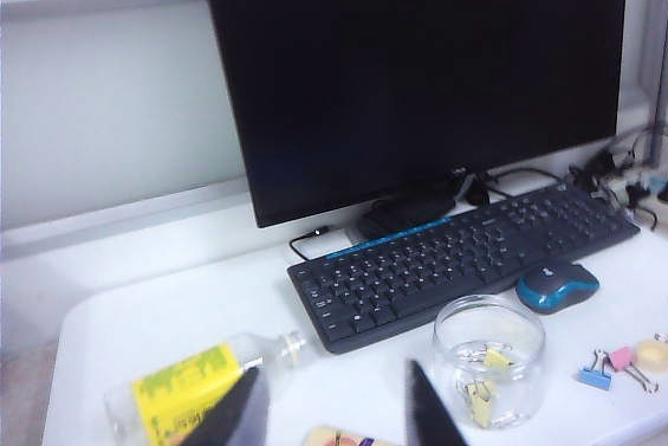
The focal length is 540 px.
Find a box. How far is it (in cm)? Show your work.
Location: (446, 337)
Endpoints: (433, 362), (542, 362)
Span in pixels = 542 − 433 = 109 px
Physical span ≈ 10.0 cm
Distance from the camera = focal length × physical span / span in pixels = 540 × 10.0 / 109 = 49.5 cm
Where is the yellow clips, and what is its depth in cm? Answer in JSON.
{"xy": [482, 395], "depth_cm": 48.2}
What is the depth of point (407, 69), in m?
0.64
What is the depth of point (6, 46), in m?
0.57
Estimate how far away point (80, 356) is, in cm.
57.6
